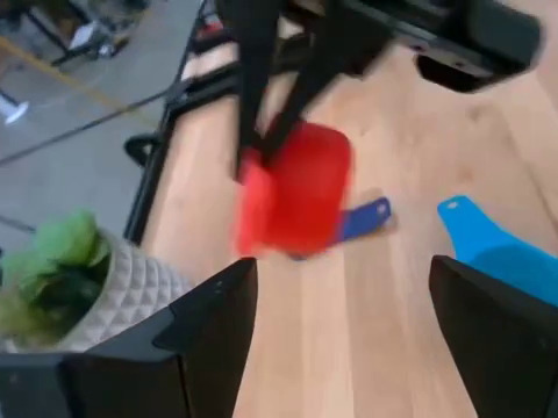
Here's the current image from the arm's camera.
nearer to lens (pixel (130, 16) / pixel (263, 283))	pixel (263, 283)
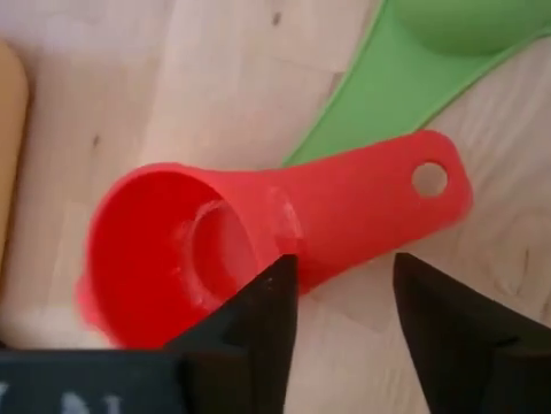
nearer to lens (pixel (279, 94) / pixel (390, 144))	pixel (390, 144)
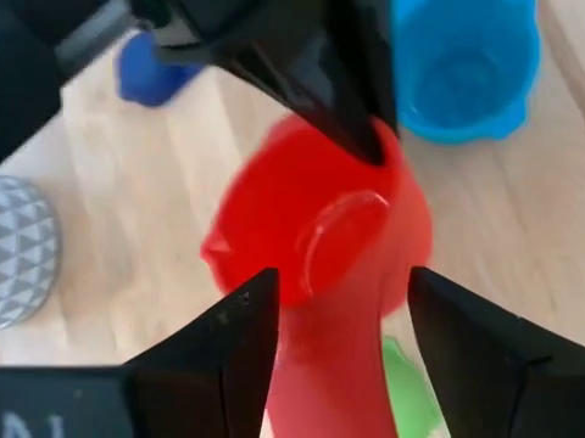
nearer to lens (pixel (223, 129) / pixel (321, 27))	pixel (321, 27)
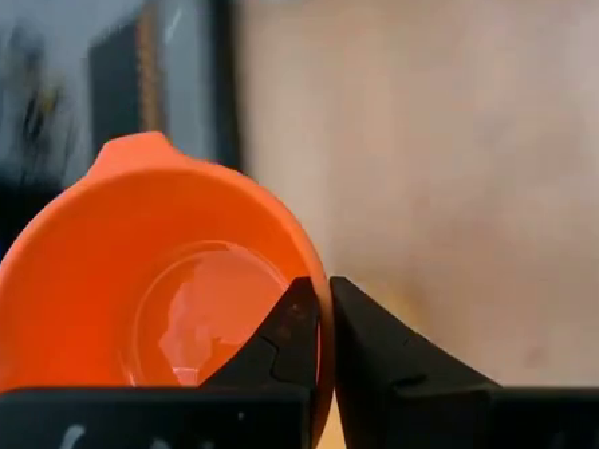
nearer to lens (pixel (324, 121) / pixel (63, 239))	pixel (63, 239)
